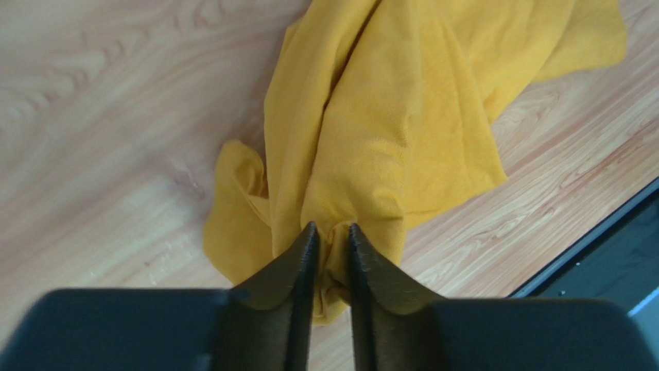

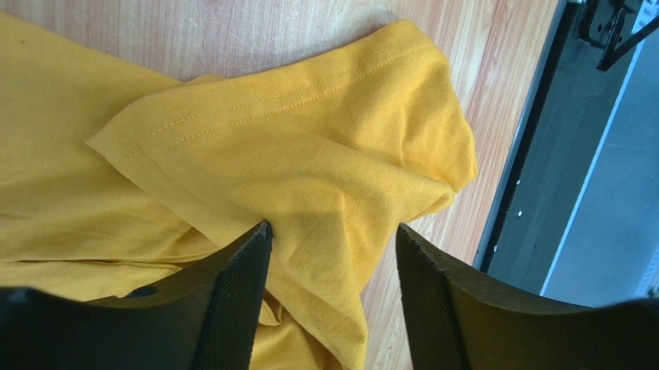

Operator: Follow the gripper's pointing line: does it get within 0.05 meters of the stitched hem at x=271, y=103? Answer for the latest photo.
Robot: yes
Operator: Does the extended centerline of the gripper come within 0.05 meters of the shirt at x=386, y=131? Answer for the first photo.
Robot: yes
